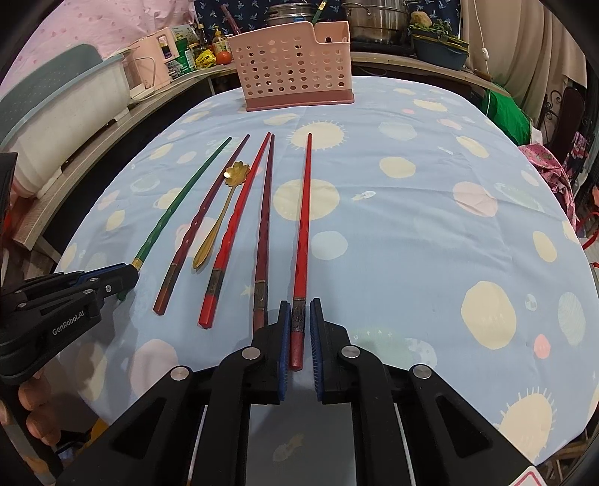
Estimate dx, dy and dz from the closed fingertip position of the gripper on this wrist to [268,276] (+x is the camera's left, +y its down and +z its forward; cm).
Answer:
(2.2, -2.1, 1.6)

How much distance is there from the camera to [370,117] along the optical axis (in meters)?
0.26

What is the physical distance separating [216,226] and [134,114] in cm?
43.4

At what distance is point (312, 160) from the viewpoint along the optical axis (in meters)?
0.21

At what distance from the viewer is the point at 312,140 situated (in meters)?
0.24

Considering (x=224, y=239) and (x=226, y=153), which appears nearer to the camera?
(x=224, y=239)

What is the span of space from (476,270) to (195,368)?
0.625 feet

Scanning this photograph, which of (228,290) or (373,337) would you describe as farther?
(228,290)

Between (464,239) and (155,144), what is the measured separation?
0.48 m

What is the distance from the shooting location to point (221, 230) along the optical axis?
176 millimetres

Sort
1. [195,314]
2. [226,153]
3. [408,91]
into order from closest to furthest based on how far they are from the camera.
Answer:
1. [195,314]
2. [226,153]
3. [408,91]

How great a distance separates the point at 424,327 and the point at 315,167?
16.4 cm

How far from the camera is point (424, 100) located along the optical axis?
1.029ft

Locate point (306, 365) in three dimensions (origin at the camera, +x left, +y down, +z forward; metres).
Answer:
(-0.002, 0.060, 0.111)

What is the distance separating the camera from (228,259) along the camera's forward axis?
15.7cm

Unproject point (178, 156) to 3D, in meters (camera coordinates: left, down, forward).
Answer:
(0.175, -0.134, 0.278)

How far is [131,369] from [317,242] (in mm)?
164

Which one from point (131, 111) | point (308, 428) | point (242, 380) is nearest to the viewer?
point (242, 380)

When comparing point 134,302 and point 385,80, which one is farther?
point 385,80

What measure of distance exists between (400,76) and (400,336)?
35.33 inches

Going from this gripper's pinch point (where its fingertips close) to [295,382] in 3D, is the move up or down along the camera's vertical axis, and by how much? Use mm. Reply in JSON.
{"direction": "down", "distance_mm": 31}

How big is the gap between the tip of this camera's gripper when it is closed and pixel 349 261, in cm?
4.5

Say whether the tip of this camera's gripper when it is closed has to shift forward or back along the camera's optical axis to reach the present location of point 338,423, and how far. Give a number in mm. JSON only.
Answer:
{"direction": "back", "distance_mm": 39}

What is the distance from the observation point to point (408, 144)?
0.22m

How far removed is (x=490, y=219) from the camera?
14.5cm

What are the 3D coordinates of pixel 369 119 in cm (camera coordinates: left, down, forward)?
(-9.0, -17.3, 26.0)

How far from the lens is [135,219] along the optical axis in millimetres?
210
